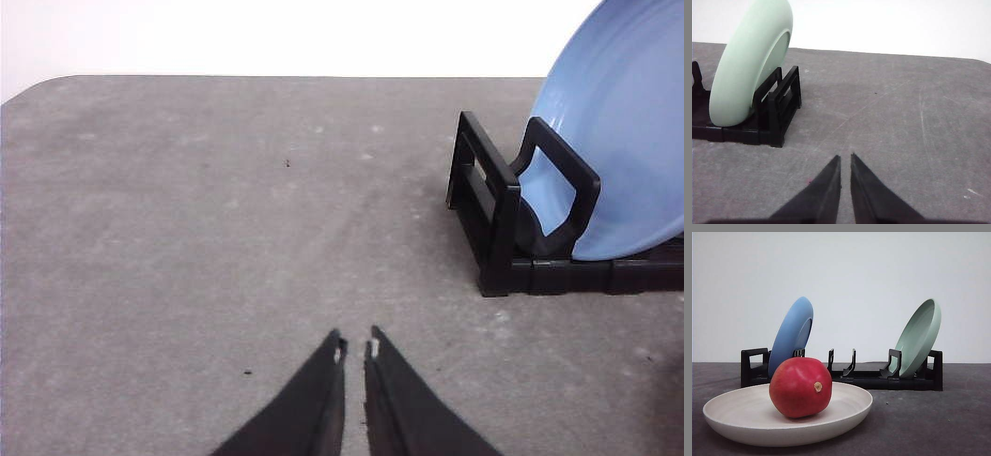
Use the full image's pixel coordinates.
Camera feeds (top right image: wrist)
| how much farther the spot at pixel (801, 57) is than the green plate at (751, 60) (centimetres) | 40.6 |
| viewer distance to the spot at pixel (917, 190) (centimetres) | 25.0 |
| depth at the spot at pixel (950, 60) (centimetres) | 66.9 |
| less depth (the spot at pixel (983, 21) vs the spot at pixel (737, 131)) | spot at pixel (737, 131) |
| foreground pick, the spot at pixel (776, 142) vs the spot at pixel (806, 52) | spot at pixel (776, 142) |
